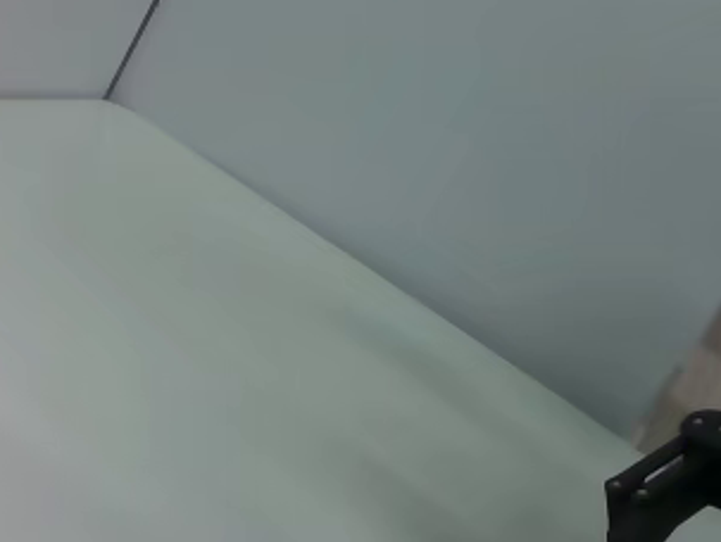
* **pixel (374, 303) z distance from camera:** 0.800 m.
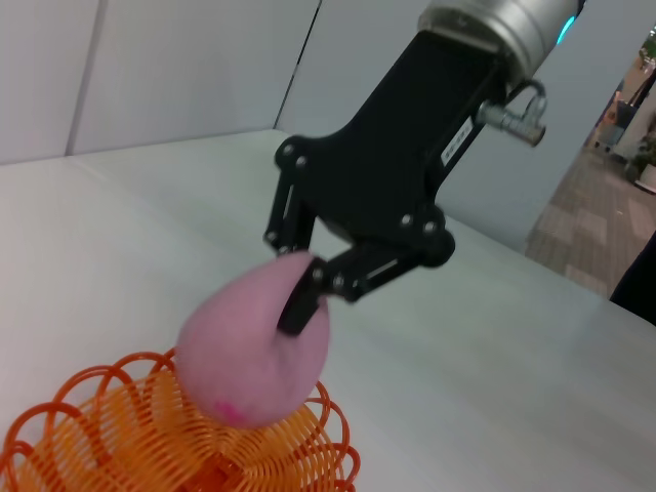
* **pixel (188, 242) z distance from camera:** 0.490 m.
